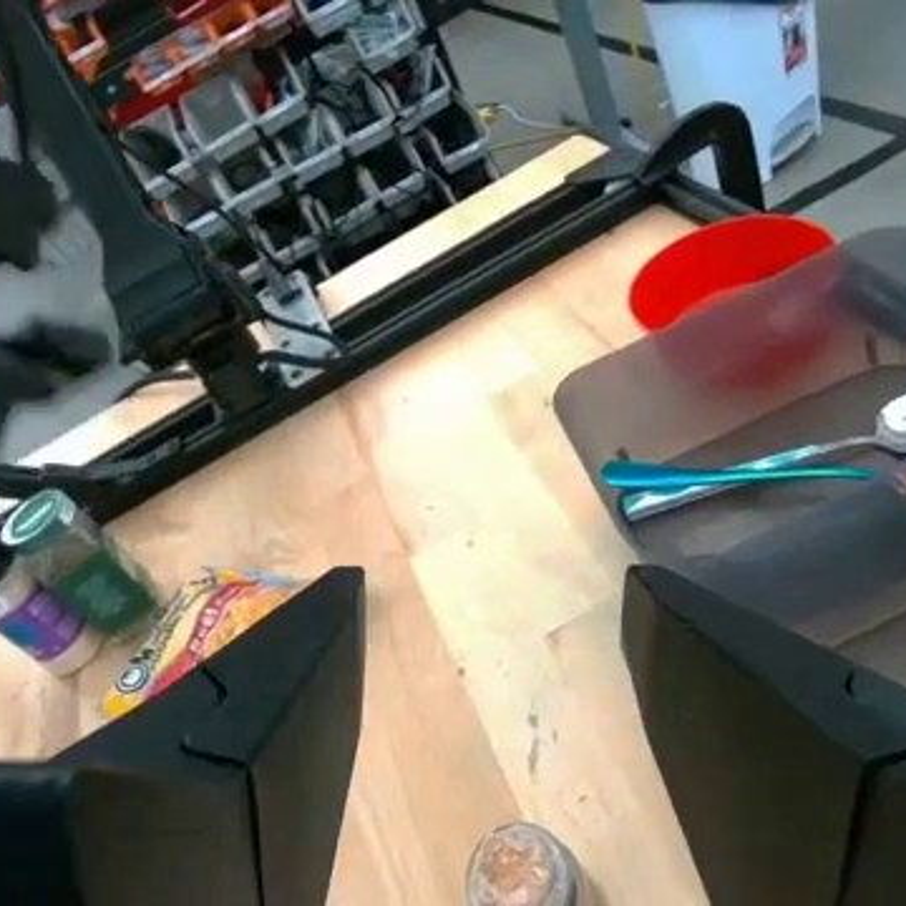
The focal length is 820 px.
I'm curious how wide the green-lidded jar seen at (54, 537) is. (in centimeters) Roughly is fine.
Roughly 5 cm

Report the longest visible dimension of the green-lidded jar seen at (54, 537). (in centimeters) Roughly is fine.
Roughly 11 cm

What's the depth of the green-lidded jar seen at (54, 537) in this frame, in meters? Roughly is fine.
Roughly 0.49 m

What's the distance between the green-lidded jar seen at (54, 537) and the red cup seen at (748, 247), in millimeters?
Roughly 460 mm

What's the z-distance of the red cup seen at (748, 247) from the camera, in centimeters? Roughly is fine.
Roughly 50 cm

